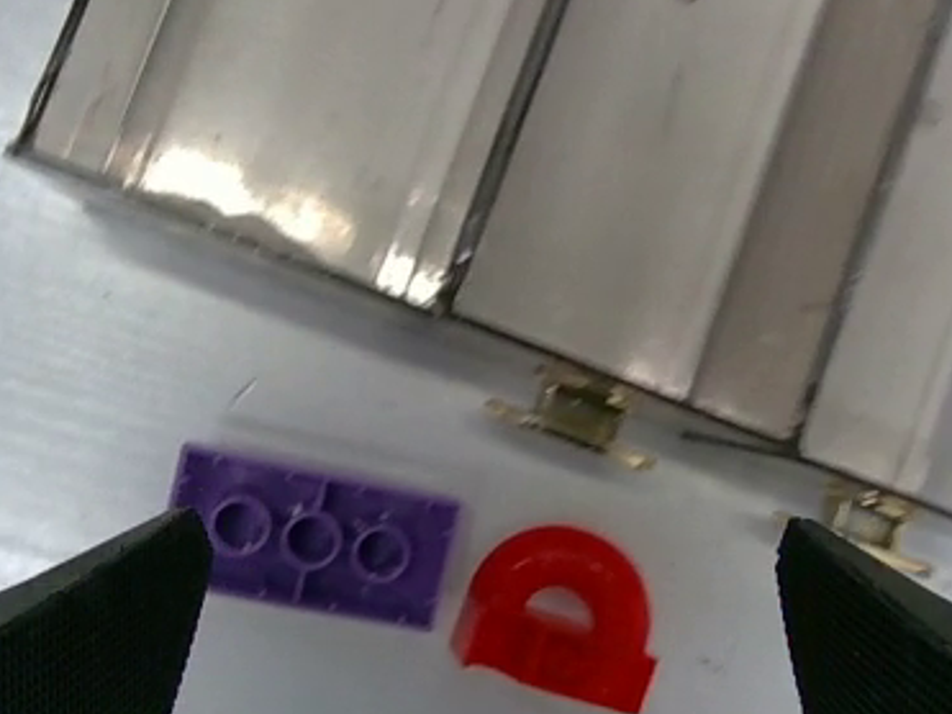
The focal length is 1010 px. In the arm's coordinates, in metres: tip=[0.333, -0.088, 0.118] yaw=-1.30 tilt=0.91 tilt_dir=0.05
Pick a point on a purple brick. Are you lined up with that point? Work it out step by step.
Purple brick: at (329, 543)
Where the gripper would land if lowered vertically: (404, 492)
Gap right in the image: about -0.017 m
Gap up in the image: about -0.012 m
Image right, in the arm's axes = (cos(yaw), sin(yaw)) = (cos(-1.30), sin(-1.30)) = (0.267, -0.964)
Image up, in the arm's axes = (-sin(yaw), cos(yaw)) = (0.964, 0.267)
Move = gap right * image right + gap up * image up = -0.017 * (0.267, -0.964) + (-0.012) * (0.964, 0.267) = (-0.016, 0.013) m
Goal = tip + move = (0.333, -0.088) + (-0.016, 0.013) = (0.317, -0.075) m
Length of the move = sqrt((-0.016)^2 + 0.013^2) = 0.021 m
Lined up (within 0.02 m)? 0.021 >= 0.02, so no
